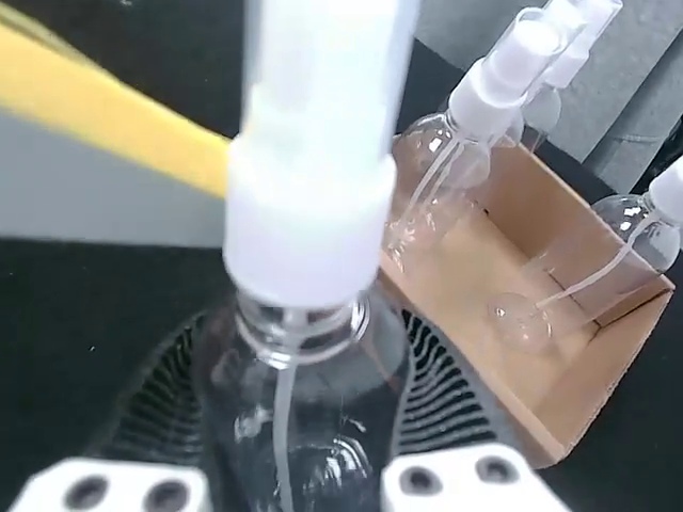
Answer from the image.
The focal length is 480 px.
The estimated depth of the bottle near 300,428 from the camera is 4 in.
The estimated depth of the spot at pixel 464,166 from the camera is 8 in.
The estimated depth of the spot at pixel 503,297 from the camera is 11 in.
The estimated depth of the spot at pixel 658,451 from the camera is 10 in.
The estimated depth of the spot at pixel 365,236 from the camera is 3 in.
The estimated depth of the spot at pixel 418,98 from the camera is 15 in.
